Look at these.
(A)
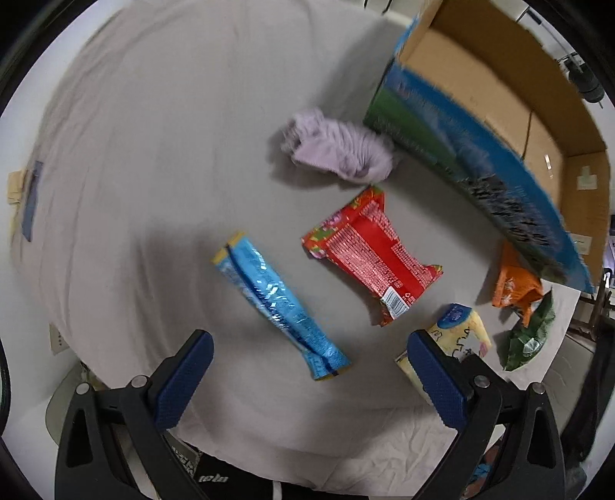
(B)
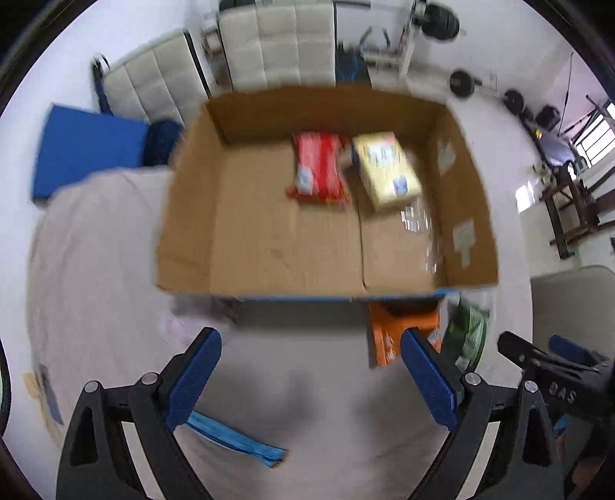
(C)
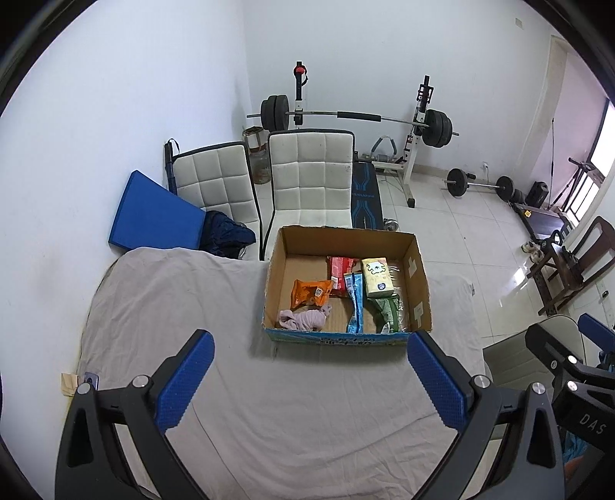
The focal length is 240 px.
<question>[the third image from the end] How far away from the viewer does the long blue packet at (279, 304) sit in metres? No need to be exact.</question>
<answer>0.16</answer>
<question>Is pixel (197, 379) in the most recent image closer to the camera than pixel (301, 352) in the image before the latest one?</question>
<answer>yes</answer>
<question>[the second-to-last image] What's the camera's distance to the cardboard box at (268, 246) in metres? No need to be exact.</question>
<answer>0.28</answer>
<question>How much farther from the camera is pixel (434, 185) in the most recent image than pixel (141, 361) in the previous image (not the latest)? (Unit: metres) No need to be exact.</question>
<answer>1.58</answer>
